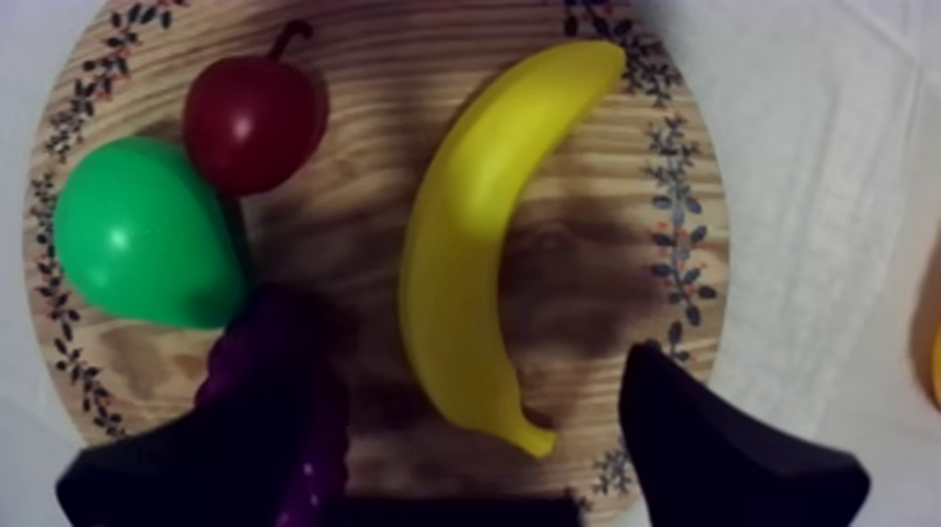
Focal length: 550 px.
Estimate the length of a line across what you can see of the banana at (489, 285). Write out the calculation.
True size ≈ 12.5 cm
Endpoints: (463, 426), (533, 54)
Size in pixels = sqrt((533 - 463)^2 + (426 - 54)^2) = 379 px
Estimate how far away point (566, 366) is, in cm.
20.3
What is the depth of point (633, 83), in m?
0.18
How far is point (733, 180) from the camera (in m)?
0.20
